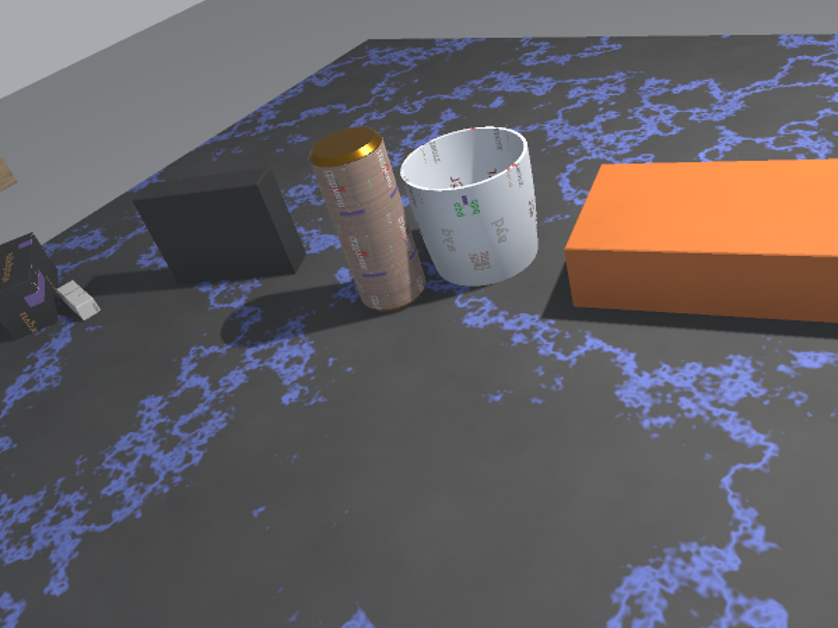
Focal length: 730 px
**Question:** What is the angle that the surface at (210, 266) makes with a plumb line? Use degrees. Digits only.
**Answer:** 0

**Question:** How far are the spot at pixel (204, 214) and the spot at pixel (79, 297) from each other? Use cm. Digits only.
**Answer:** 15.7

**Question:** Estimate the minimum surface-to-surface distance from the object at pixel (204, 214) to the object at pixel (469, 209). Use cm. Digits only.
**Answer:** 12.3

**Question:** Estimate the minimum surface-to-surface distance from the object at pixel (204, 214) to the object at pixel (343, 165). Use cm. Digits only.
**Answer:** 8.3

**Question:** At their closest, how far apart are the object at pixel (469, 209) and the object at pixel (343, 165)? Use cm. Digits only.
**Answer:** 0.7

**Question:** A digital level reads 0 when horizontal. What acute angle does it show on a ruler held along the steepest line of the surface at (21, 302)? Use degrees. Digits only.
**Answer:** 90

